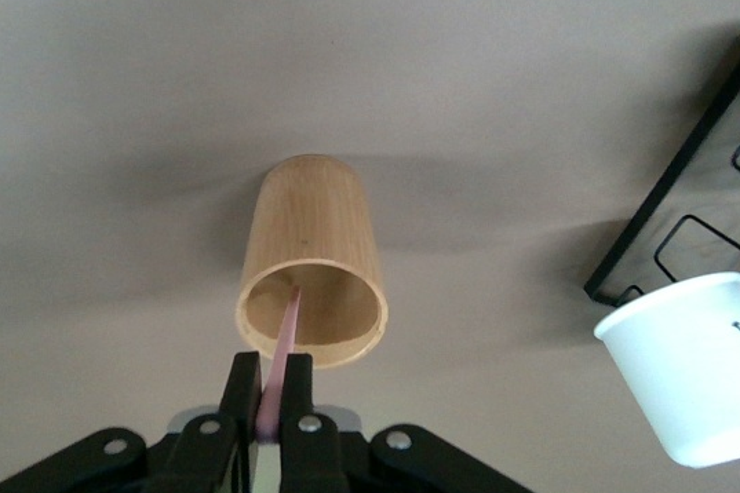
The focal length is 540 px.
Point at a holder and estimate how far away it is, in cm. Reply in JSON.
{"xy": [313, 252], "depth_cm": 27.4}
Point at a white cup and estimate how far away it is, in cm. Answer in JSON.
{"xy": [685, 366], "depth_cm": 29.8}
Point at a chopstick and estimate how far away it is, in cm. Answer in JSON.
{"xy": [285, 340], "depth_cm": 20.0}
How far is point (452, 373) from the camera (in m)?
0.485
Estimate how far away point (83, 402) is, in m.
0.508
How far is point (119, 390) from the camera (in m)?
0.499
